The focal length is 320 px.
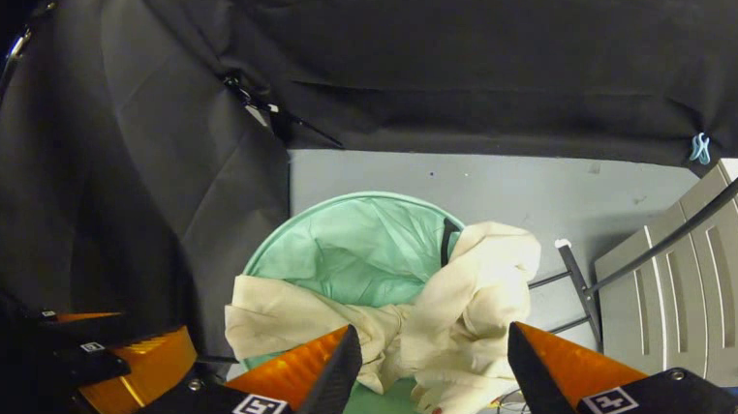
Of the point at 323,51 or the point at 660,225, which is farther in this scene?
the point at 323,51

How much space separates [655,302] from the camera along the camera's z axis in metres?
0.410

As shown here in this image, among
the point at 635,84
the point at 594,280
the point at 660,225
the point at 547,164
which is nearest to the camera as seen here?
the point at 660,225

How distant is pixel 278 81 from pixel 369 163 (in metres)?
0.482

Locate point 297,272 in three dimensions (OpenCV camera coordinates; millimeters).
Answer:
(-131, 133, 542)

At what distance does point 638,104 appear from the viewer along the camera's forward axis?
0.615 meters

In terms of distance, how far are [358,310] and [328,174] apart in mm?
685

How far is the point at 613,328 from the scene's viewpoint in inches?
23.69

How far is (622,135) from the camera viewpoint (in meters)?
0.753

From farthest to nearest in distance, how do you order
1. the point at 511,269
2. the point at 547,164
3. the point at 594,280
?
the point at 547,164 > the point at 594,280 > the point at 511,269

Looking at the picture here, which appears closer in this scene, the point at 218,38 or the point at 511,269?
the point at 511,269

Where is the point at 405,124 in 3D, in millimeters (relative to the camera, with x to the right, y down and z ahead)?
(107, -289, 922)

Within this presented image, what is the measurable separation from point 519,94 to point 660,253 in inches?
23.07

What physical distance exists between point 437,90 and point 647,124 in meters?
0.725

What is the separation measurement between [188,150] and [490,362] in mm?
908

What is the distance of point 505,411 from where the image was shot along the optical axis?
0.596m

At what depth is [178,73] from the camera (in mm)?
681

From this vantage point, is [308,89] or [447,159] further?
[447,159]

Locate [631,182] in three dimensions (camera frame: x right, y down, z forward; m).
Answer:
(0.961, -0.095, 0.842)

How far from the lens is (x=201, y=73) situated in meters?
0.746

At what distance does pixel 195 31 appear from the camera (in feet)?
2.064

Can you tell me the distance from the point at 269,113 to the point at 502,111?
72.8 centimetres

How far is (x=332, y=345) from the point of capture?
0.128 m
